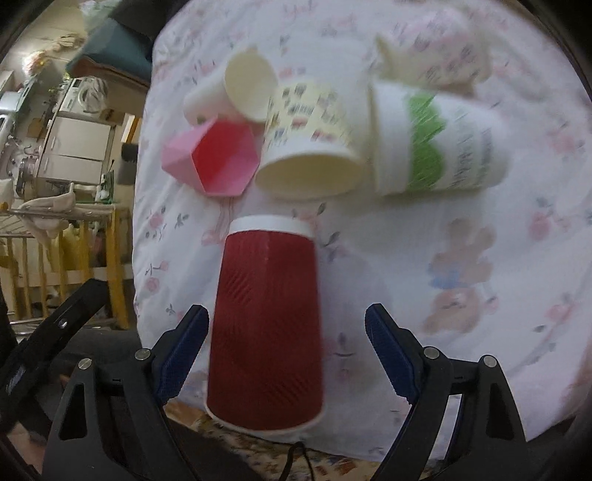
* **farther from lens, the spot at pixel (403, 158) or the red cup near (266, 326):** red cup near (266, 326)
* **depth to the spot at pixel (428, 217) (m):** 0.130
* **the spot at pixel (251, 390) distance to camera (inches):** 4.1
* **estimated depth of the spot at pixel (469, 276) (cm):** 11.3
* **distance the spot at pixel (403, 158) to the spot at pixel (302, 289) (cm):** 8.8
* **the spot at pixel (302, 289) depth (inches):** 5.0
